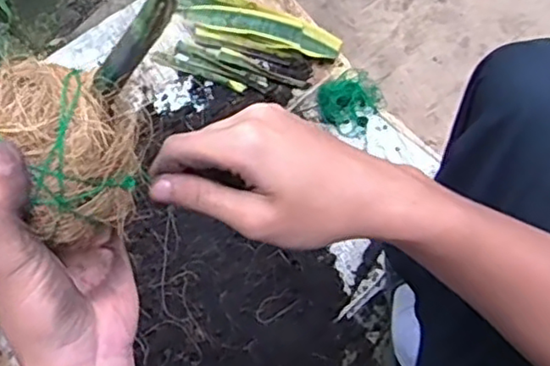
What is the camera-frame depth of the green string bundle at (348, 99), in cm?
91.8
